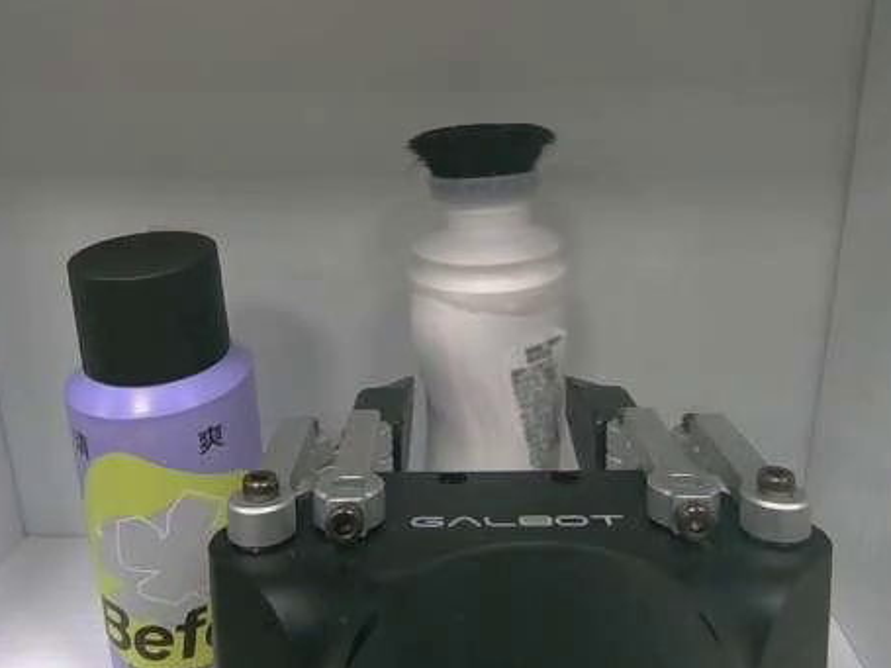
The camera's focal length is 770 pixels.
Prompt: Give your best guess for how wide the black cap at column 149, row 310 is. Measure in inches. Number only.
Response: 1.3

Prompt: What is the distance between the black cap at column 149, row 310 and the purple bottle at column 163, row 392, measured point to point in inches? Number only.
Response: 0.8

